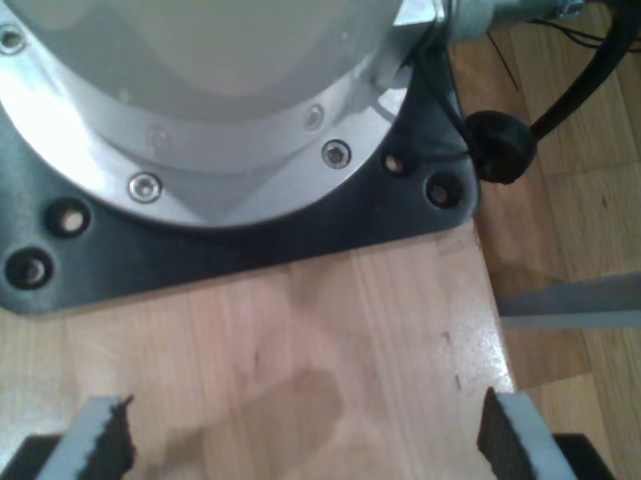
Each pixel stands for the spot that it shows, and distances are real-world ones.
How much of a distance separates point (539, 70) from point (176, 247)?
1.082 meters

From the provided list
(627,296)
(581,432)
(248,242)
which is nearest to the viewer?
(248,242)

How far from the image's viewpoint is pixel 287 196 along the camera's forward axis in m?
0.162

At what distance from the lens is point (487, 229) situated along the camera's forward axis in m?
1.050

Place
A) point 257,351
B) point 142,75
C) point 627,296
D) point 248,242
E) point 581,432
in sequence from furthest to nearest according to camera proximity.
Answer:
point 581,432 → point 627,296 → point 257,351 → point 248,242 → point 142,75

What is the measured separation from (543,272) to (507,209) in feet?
0.410

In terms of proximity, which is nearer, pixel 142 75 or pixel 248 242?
pixel 142 75

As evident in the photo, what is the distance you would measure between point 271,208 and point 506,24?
7.8 centimetres

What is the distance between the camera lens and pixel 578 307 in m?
0.551

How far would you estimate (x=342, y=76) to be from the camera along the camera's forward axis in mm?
93

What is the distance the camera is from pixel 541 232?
106.5cm

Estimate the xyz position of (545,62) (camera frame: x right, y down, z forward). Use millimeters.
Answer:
(403, -329, 1110)

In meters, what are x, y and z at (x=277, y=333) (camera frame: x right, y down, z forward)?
(-0.013, 0.027, 0.186)

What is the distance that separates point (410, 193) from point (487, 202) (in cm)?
89.9

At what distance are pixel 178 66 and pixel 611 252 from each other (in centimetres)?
113.6

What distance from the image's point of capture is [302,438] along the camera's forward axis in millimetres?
183

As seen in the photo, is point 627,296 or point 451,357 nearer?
point 451,357

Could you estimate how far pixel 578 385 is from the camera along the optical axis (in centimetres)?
101.7

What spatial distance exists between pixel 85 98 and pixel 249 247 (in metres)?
0.070

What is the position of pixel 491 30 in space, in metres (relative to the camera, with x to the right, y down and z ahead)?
(0.044, -0.056, 0.160)

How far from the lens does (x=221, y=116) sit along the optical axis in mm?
96

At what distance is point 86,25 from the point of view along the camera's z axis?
0.238 ft

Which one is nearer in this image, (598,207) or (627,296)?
(627,296)
